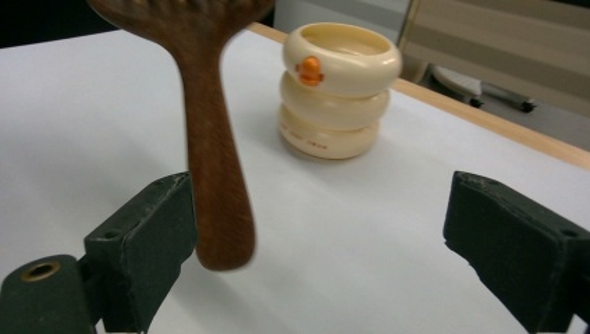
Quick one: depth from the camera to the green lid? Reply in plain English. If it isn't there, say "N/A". N/A
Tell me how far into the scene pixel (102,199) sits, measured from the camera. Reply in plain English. 8.9 inches from the camera.
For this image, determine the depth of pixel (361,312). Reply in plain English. Looks like 7.3 inches.
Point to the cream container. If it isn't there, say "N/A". (338,89)
